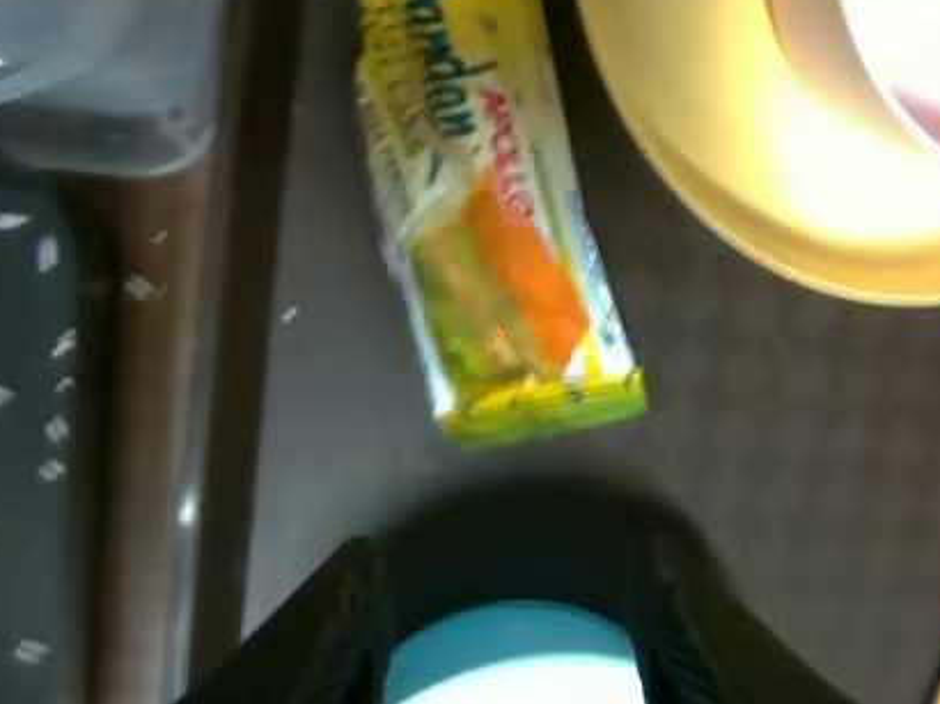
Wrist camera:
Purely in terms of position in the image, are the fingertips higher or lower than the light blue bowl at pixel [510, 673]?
higher
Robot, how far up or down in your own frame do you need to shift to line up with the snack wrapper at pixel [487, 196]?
up: 18 mm
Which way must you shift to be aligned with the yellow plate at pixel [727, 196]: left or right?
right
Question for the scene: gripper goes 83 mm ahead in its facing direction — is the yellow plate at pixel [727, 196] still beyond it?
yes
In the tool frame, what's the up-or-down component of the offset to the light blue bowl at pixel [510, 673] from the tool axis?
down: 64 mm
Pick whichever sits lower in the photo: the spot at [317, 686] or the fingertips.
the spot at [317, 686]
